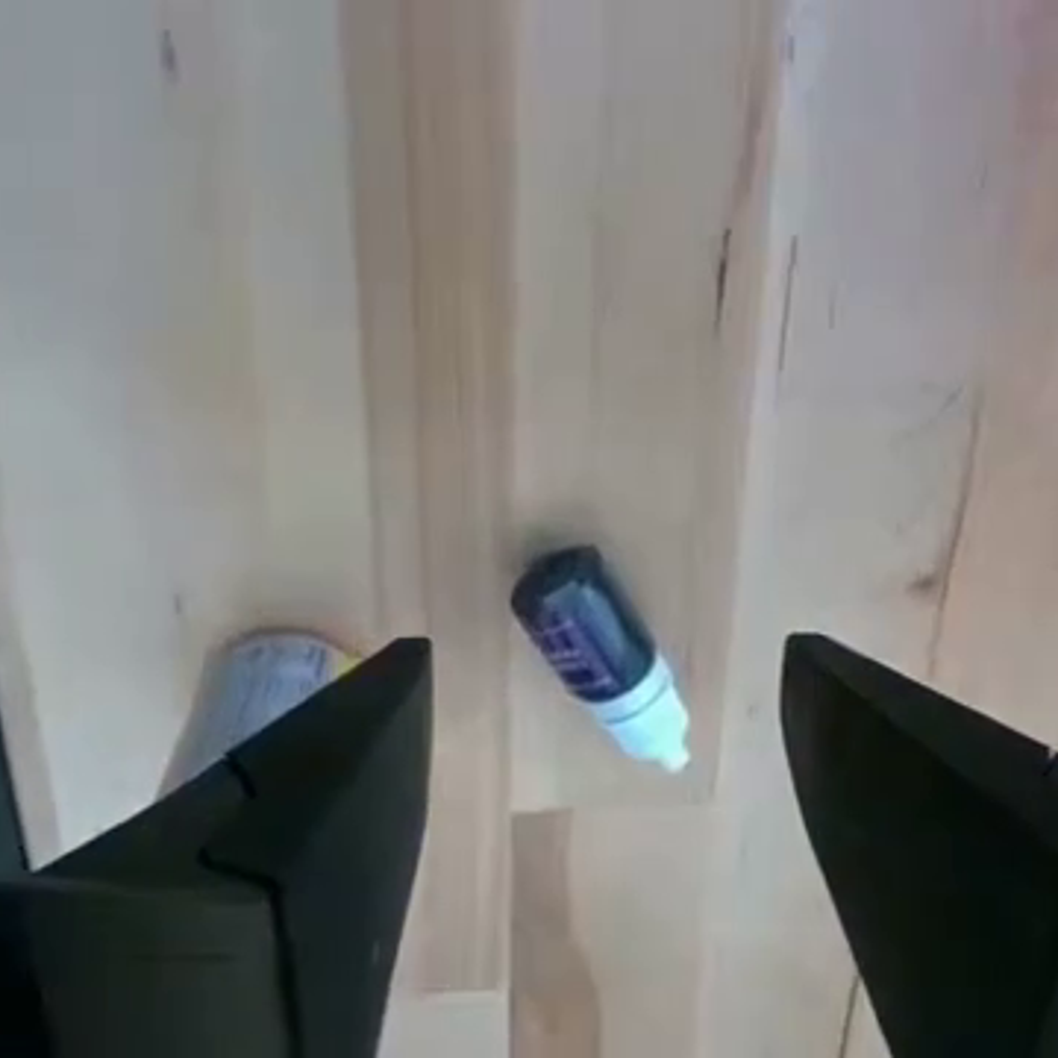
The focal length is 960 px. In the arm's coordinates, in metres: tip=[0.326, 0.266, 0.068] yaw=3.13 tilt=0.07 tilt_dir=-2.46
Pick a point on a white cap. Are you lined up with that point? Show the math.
White cap: pixel (645, 718)
Going straight down, the gripper lands at: (576, 501)
Gap right in the picture: about 0.012 m
Gap up in the picture: about -0.038 m
Picture right, in the arm's axes = (cos(yaw), sin(yaw)) = (cos(3.13), sin(3.13)) = (-1.000, 0.012)
Picture up, in the arm's axes = (-sin(yaw), cos(yaw)) = (-0.012, -1.000)
Move = gap right * picture right + gap up * picture up = 0.012 * (-1.000, 0.012) + (-0.038) * (-0.012, -1.000) = (-0.012, 0.038) m
Goal = tip + move = (0.326, 0.266) + (-0.012, 0.038) = (0.314, 0.304) m
Length of the move = sqrt((-0.012)^2 + 0.038^2) = 0.040 m
Lined up (within 0.02 m)? 0.040 >= 0.02, so no
